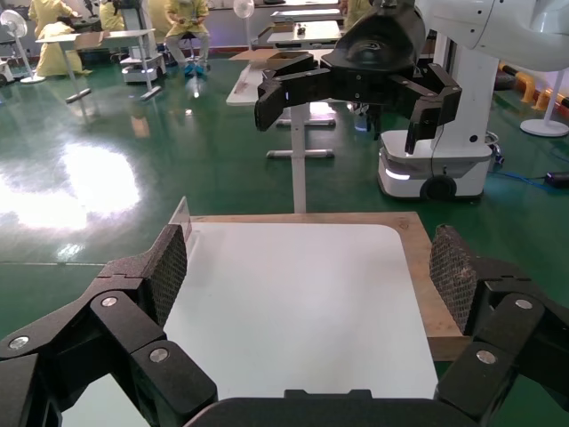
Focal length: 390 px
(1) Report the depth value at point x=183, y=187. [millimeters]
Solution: 2968 millimeters
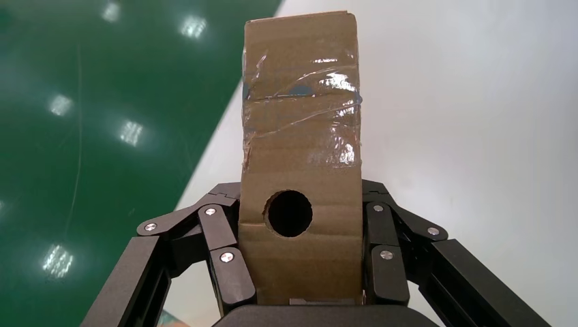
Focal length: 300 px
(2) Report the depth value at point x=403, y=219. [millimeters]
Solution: 117 millimeters
